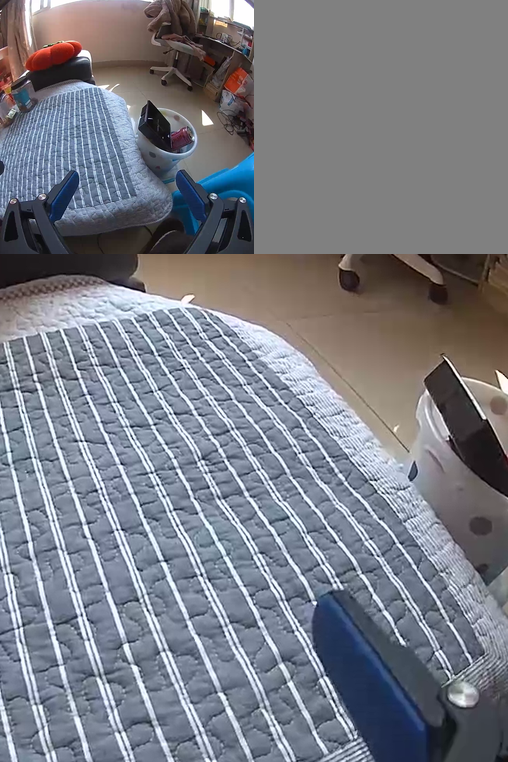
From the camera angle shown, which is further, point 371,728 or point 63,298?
point 63,298

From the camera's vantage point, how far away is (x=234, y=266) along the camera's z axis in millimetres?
1300

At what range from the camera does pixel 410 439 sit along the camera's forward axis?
0.891 m

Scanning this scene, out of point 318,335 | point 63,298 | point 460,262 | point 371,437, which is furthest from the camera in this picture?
point 460,262

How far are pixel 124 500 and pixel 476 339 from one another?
1250 mm

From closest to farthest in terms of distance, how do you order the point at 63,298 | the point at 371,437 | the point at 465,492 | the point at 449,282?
the point at 465,492, the point at 371,437, the point at 63,298, the point at 449,282

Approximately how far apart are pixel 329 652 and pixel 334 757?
0.192 metres

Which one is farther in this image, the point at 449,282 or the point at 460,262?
the point at 460,262

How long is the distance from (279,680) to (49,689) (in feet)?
0.464

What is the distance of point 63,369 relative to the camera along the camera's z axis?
17.58 inches

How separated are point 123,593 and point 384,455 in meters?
0.262

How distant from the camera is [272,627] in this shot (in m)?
0.311

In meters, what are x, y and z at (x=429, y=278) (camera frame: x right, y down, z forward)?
(0.603, -0.678, 1.320)

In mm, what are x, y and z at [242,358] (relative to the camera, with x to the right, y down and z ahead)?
(-9, -157, 492)

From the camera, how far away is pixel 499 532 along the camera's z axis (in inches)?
15.20

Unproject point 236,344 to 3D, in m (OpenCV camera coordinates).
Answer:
(-0.014, -0.177, 0.506)

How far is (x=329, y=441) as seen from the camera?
0.432 metres

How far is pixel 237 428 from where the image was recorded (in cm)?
42.5

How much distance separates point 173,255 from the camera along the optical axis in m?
1.310

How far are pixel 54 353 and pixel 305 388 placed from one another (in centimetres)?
26.7

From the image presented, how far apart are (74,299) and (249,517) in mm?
385

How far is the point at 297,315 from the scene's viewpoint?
114.0cm

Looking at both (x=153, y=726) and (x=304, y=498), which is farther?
(x=304, y=498)
